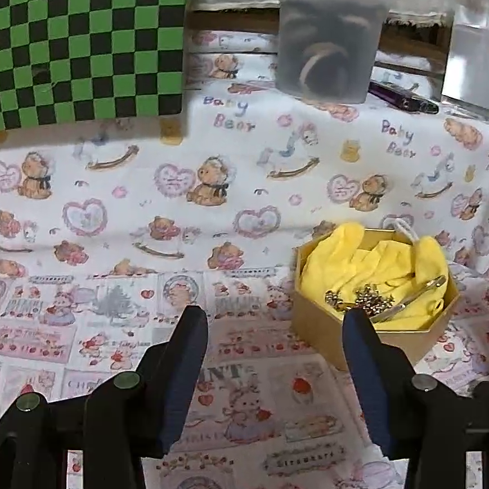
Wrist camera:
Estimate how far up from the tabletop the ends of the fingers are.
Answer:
About 8.7 cm
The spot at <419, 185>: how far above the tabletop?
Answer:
About 8.4 cm
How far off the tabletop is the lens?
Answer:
About 18.4 cm
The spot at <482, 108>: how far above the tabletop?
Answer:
About 15.5 cm
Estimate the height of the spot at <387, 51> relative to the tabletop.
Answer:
About 18.9 cm
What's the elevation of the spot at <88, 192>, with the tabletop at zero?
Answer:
About 7.8 cm
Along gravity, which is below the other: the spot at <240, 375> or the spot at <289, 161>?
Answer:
The spot at <240, 375>
